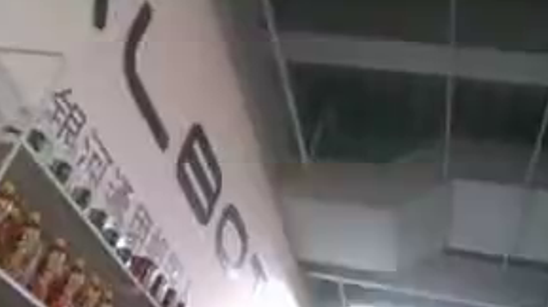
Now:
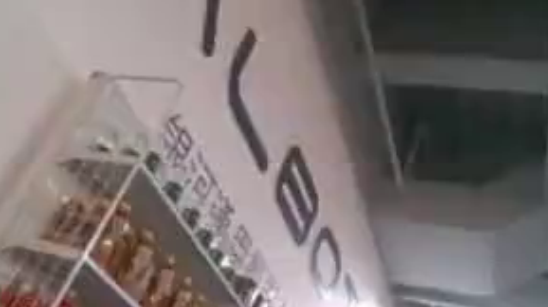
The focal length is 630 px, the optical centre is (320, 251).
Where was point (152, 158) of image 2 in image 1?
[36, 135]
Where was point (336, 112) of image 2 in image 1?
[239, 90]
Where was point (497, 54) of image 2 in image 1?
[397, 35]
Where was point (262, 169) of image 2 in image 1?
[163, 147]
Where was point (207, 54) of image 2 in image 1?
[99, 27]
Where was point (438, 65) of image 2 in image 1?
[340, 44]
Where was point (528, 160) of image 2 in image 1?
[428, 139]
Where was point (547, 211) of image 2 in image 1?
[446, 189]
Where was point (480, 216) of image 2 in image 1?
[383, 195]
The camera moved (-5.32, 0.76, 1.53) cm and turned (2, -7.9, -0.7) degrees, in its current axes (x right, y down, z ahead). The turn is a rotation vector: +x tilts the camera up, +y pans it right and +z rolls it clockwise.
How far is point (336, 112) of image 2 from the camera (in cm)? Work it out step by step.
In image 1: (239, 90)
Lens distortion: small
With the camera's turn undone = (239, 90) rotated by (-2, 7.9, 0.7) degrees = (328, 114)
Parallax in x = 328 - 336 = -8 px, too small to triangulate
Depth ≈ 425.3 cm
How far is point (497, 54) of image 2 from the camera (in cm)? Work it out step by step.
In image 1: (397, 35)
Lens distortion: small
With the camera's turn undone = (397, 35) rotated by (-2, 7.9, 0.7) degrees = (488, 55)
Parallax in x = 488 - 497 = -9 px, too small to triangulate
Depth ≈ 374.4 cm
